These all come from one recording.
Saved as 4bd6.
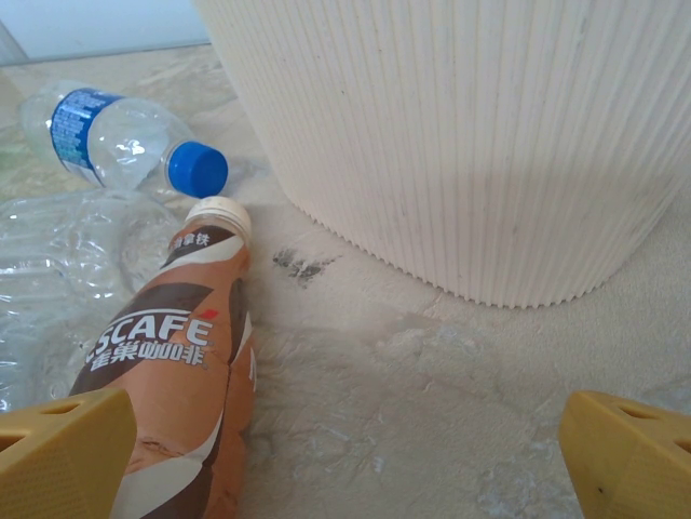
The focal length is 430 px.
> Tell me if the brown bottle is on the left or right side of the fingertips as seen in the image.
left
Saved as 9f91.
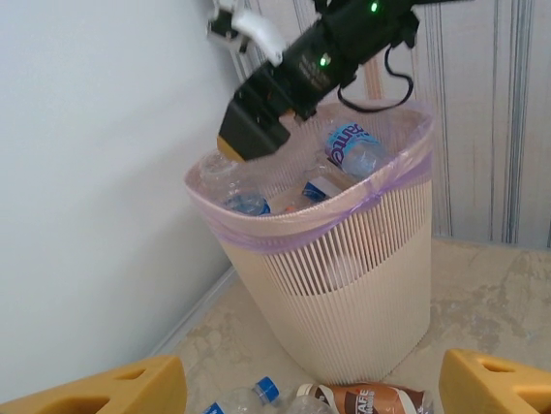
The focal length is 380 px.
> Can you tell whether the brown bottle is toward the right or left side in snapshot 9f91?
right
